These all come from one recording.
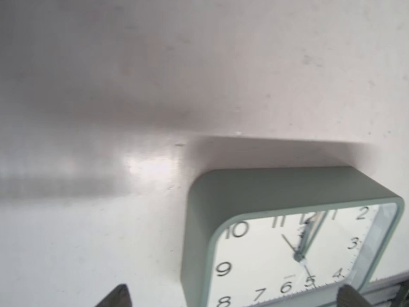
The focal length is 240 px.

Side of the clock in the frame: right.
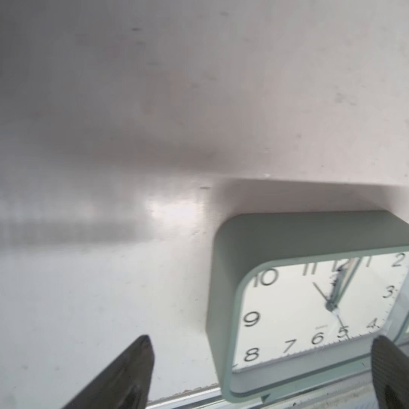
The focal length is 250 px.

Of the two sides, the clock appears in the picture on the right.
